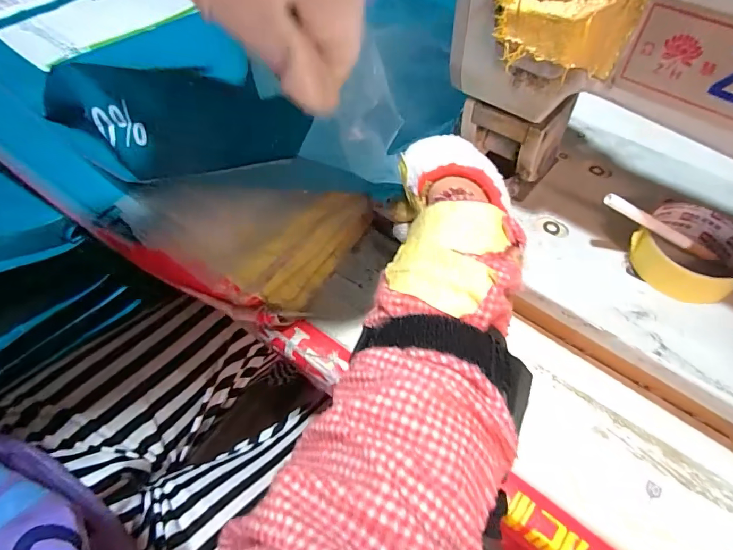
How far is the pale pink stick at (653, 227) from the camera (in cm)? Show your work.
Edges: (605, 196), (714, 260)
Real span ≈ 9.7 cm
Apparent span = √((714 - 605)² + (260 - 196)²) = 126 px
Focal length ≈ 430 px
Distance = focal length × real span / apparent span = 430 × 9.7 / 126 = 33.1 cm
